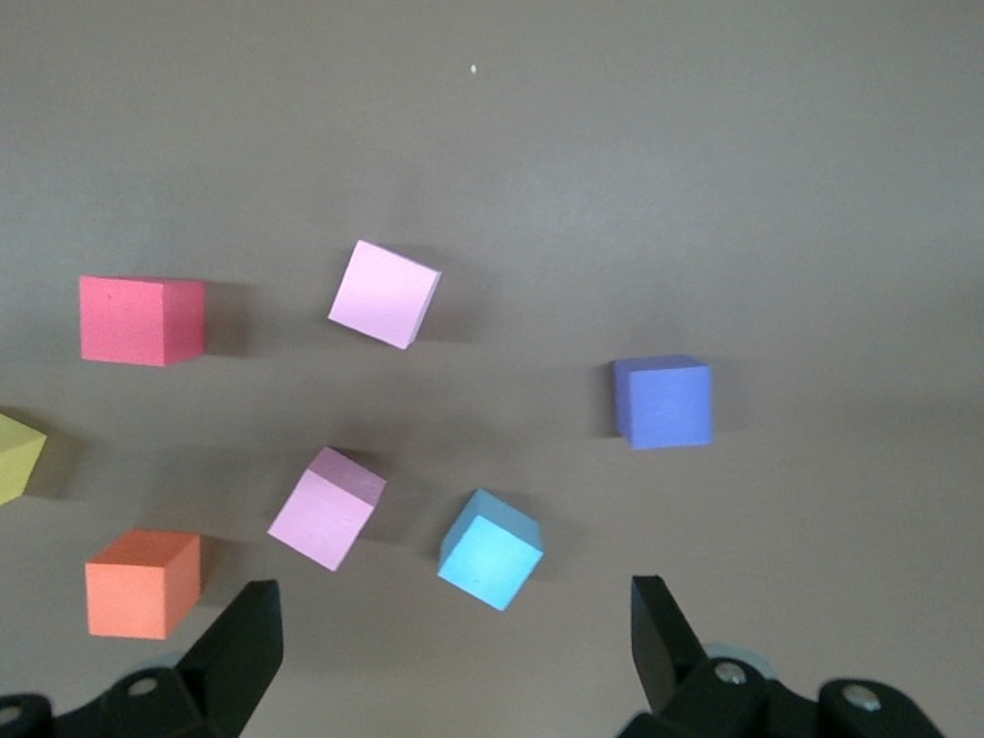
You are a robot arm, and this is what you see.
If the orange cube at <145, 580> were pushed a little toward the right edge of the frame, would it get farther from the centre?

no

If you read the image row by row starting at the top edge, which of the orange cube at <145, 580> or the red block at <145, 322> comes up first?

the red block

